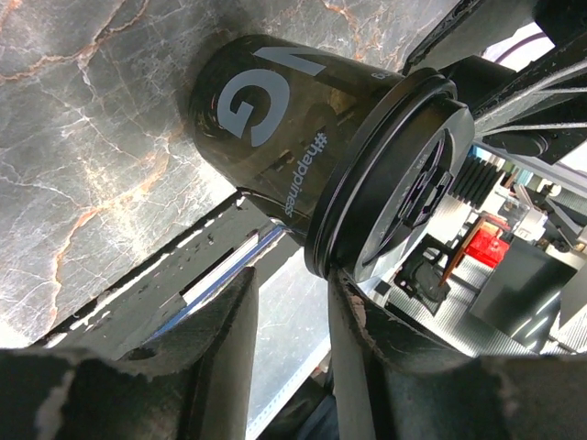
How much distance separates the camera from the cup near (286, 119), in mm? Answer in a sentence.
Seen from the camera, the cup near (286, 119) lies at a depth of 148 millimeters.
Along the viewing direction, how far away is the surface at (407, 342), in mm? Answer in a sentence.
The surface at (407, 342) is at a depth of 77 millimeters.
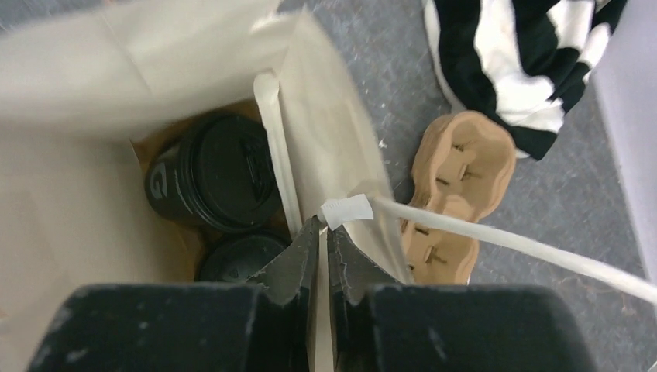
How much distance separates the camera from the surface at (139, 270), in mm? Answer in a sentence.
Seen from the camera, the surface at (139, 270) lies at a depth of 229 millimeters.
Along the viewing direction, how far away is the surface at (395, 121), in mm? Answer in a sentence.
The surface at (395, 121) is at a depth of 408 millimeters.
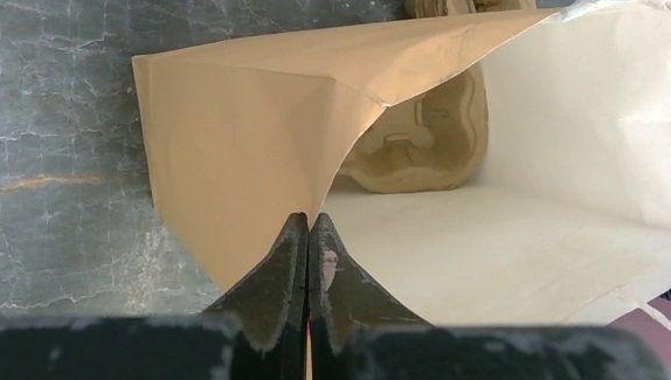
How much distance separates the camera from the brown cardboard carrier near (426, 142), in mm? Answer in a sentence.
Seen from the camera, the brown cardboard carrier near (426, 142) lies at a depth of 375 millimeters.
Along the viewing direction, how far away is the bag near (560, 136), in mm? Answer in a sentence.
The bag near (560, 136) is at a depth of 301 millimeters.
